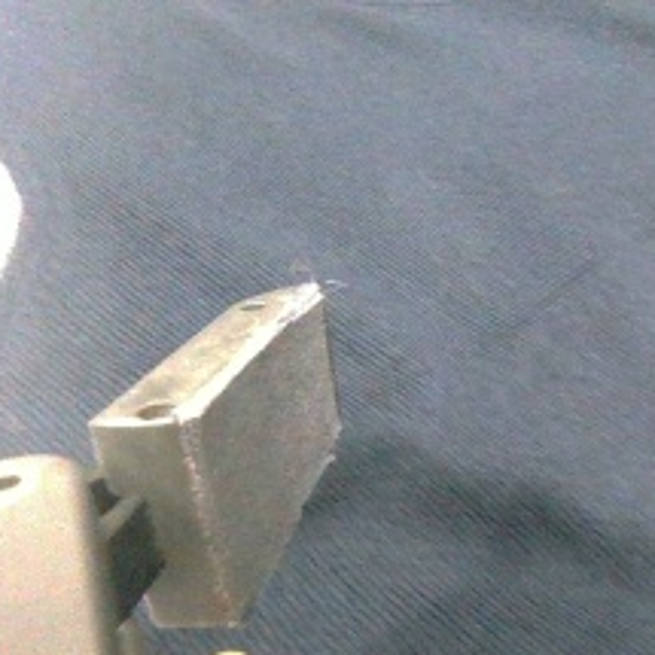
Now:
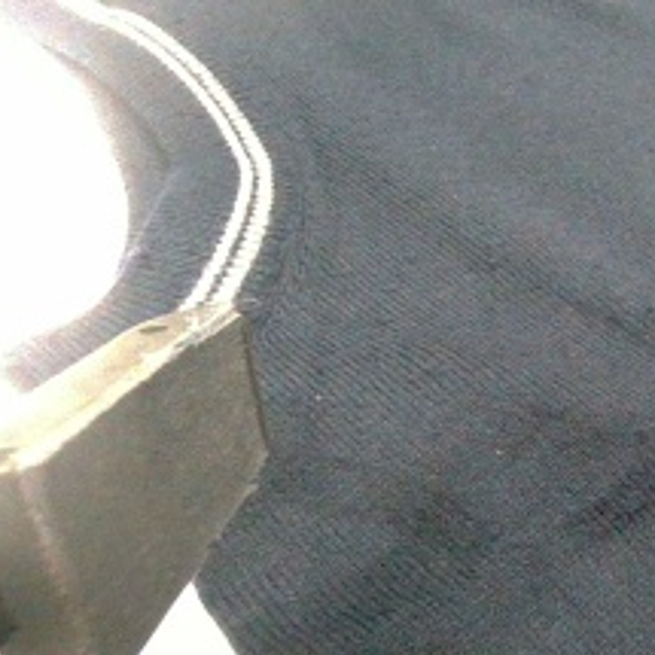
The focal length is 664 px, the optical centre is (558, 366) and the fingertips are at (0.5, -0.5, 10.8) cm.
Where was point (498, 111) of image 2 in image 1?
[266, 137]
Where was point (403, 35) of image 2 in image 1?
[188, 67]
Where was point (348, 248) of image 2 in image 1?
[91, 281]
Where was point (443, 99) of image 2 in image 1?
[213, 128]
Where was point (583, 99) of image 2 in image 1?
[353, 119]
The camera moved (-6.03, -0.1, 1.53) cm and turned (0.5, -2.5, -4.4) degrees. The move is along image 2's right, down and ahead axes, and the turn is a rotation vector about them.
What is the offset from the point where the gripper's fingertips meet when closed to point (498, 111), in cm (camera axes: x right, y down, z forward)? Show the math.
Same point in image 1: (266, 137)
Lens distortion: small
Without the rotation = (266, 137) rotated by (-0.5, 2.5, 4.4) degrees = (318, 127)
Disparity in x = 318 - 498 = -180 px
Pixels from centre = 318 - 558 = -240 px
Depth = (focal length * move right - pixels from centre * move ahead) / disparity = (664 * (-6.03) - (-240) * 1.53) / (-180) = (-4003.92 - (-367.2)) / (-180) = -3636.72 / (-180) = 20.2 cm
Right of the camera = (x - centre x) * depth / focal length = (498 - 558) * 20.2 / 664 = -1.8 cm
Down from the camera = (y - centre y) * depth / focal length = (111 - 366) * 20.2 / 664 = -7.8 cm
Offset = (right, down, depth) - fingertips = (-1.8, -7.8, 20.2) - (0.5, -0.5, 10.8) = (-2.3, -7.3, 9.4) cm
If I closed now, would that point be between the fingertips? no
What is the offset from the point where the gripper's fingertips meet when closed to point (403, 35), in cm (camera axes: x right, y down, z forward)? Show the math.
Same point in image 1: (188, 67)
Lens distortion: small
Without the rotation = (188, 67) rotated by (-0.5, 2.5, 4.4) degrees = (249, 55)
Disparity in x = 249 - 403 = -154 px
Pixels from centre = 249 - 558 = -309 px
Depth = (focal length * move right - pixels from centre * move ahead) / disparity = (664 * (-6.03) - (-309) * 1.53) / (-154) = (-4003.92 - (-472.77)) / (-154) = -3531.15 / (-154) = 22.9 cm
Right of the camera = (x - centre x) * depth / focal length = (403 - 558) * 22.9 / 664 = -5.3 cm
Down from the camera = (y - centre y) * depth / focal length = (35 - 366) * 22.9 / 664 = -11.4 cm
Offset = (right, down, depth) - fingertips = (-5.3, -11.4, 22.9) - (0.5, -0.5, 10.8) = (-5.8, -10.9, 12.1) cm
If I closed now, would that point be between the fingertips? no
